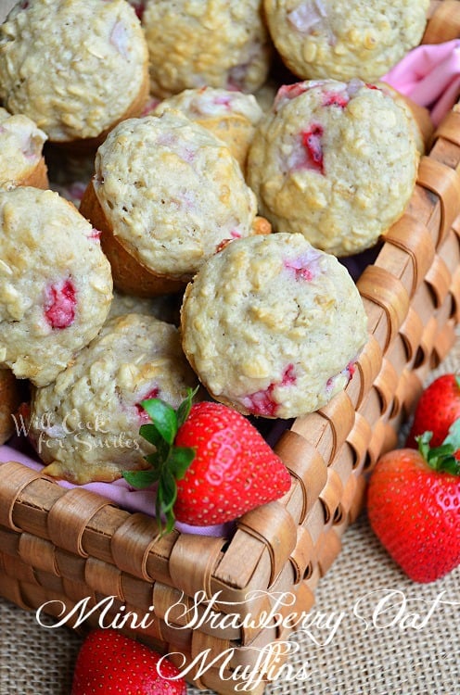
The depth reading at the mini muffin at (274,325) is 0.331 m.
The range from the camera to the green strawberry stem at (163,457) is 0.321 m.
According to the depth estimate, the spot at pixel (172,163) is 0.352 m from the camera.
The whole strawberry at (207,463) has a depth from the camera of 0.312 m.
